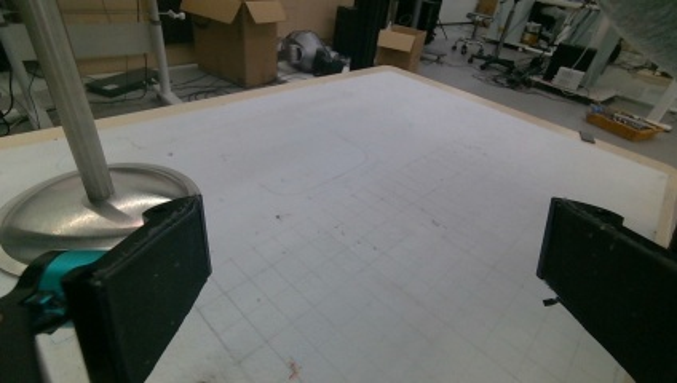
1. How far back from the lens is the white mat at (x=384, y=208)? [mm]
About 340 mm.
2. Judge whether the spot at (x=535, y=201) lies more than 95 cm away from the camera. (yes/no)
no
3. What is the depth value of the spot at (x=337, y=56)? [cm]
The camera is 252.5 cm from the spot at (x=337, y=56).
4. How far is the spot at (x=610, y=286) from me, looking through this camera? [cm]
Approximately 6.5 cm.
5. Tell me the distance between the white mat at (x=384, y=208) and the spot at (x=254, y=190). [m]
The distance is about 0.127 m.
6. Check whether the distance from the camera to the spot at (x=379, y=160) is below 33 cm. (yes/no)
no
